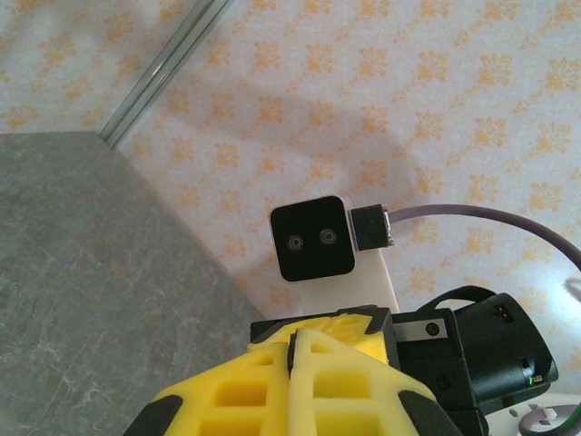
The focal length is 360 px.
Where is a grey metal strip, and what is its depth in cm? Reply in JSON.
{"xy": [196, 24], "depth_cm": 63.0}
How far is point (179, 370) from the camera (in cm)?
48.9
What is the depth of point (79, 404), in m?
0.372
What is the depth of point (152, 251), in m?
0.606
